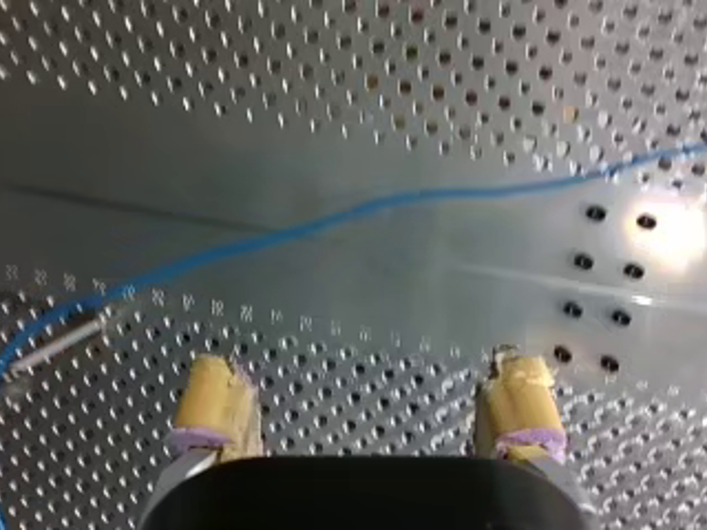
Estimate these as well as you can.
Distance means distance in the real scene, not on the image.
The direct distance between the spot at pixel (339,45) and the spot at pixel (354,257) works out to 12.9 cm.
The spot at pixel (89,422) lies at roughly 46.2 cm from the camera.
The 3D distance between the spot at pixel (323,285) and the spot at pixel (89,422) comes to 19.2 cm.
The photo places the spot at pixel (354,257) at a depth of 42.6 cm.
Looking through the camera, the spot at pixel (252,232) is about 42.9 cm away.
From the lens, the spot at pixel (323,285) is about 43.1 cm away.
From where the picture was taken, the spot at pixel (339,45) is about 40.3 cm away.
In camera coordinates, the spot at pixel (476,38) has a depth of 39.5 cm.
